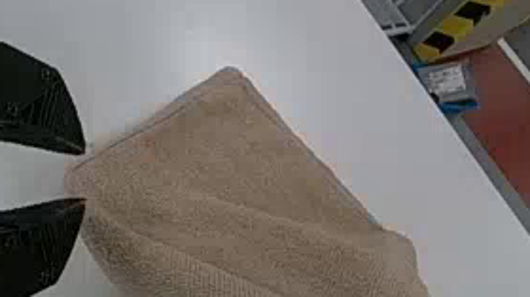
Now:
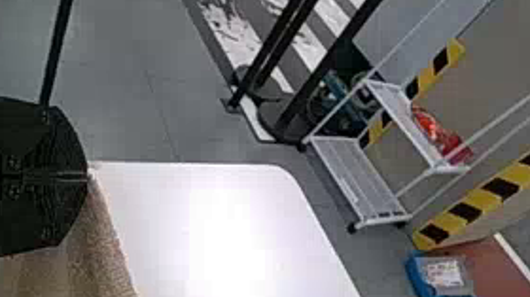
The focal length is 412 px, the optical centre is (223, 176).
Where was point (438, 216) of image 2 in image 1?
[443, 21]
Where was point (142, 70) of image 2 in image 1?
out of view
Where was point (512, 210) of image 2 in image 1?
[523, 4]
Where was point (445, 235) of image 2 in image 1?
[450, 42]
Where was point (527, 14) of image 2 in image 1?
out of view
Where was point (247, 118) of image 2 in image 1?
out of view
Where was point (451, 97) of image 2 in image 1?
out of view
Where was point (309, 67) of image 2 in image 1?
out of view
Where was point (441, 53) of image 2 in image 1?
out of view
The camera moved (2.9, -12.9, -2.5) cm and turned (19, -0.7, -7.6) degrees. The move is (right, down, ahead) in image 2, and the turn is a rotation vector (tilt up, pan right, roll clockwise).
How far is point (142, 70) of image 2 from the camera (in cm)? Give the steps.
Same point in image 1: out of view, so can't triangulate
Depth by eye ≈ 206.0 cm
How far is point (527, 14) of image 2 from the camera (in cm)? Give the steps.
Same point in image 1: out of view, so can't triangulate
Depth by eye ≈ 171.7 cm
